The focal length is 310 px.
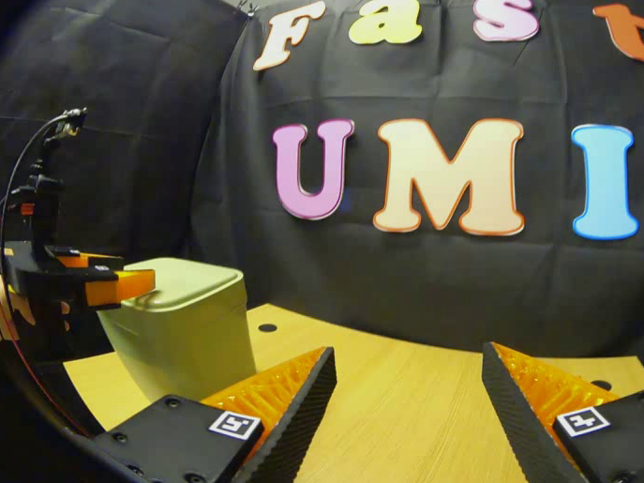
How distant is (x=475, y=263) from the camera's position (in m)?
0.647

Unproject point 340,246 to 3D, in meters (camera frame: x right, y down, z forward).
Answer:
(0.051, 0.013, 0.850)

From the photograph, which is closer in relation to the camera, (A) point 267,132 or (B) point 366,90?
(B) point 366,90

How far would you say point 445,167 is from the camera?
0.663 m

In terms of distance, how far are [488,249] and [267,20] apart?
1296 millimetres

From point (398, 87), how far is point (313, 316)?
0.794 meters

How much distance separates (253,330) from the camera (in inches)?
33.10

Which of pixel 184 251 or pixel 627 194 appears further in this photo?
pixel 184 251

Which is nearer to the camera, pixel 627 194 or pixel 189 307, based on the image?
pixel 189 307

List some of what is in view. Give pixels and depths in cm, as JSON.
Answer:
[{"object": "desk", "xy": [411, 433], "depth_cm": 40.4}, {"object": "garbage bin", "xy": [180, 336], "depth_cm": 33.1}]

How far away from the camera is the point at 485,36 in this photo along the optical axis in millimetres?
571

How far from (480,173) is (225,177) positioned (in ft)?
2.837

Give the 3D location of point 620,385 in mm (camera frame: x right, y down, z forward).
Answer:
(598, 373, 350)

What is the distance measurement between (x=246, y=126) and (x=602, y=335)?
129.9 centimetres

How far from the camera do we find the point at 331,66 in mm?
822

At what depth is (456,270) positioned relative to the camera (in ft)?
2.214

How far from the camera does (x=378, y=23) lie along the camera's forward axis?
2.363 ft

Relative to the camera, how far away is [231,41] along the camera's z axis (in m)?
1.041
